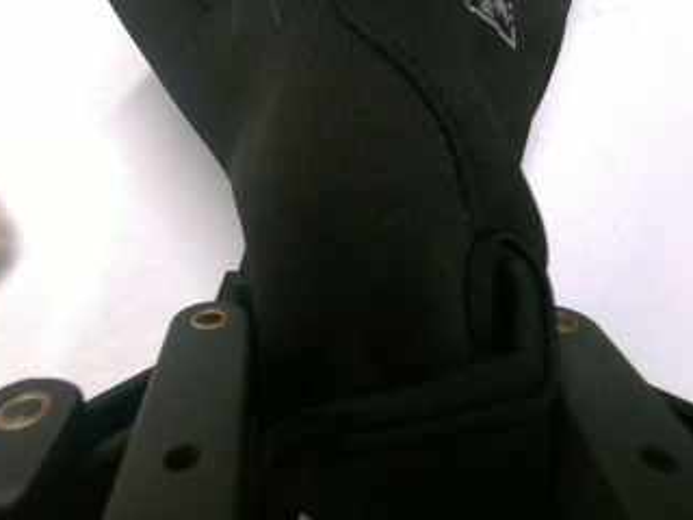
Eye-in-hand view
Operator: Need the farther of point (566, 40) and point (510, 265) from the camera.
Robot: point (566, 40)
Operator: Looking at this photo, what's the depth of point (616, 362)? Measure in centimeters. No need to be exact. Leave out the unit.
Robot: 7
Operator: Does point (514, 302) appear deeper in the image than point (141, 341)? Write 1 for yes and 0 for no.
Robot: 0
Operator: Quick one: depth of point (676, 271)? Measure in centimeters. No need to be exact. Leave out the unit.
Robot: 13
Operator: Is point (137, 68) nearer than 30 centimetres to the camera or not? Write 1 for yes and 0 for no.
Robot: 1
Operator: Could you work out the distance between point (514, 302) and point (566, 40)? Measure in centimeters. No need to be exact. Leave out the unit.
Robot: 11
